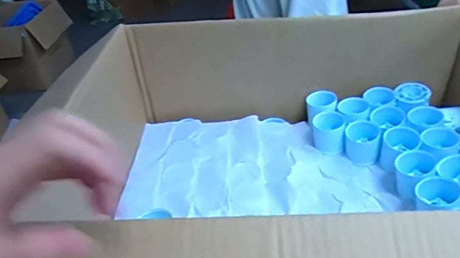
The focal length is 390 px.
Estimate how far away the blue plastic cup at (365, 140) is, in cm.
62.8
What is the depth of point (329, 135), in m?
0.626
